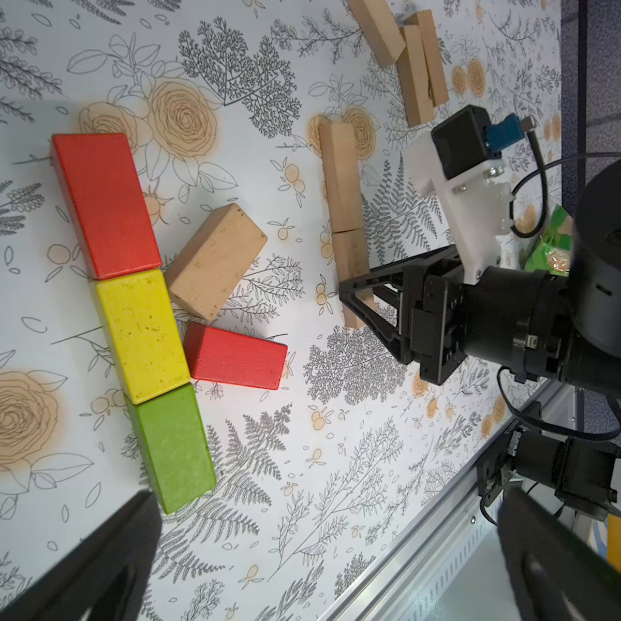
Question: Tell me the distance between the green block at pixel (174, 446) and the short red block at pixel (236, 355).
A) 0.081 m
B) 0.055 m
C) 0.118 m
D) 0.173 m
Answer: B

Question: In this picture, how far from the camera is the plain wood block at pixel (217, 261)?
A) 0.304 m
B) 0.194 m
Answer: B

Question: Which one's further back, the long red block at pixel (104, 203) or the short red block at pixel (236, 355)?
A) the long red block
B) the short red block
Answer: B

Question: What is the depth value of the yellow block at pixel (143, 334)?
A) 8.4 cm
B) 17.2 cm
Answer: B

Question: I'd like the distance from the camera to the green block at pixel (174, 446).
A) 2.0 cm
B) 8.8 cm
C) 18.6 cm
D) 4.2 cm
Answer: C

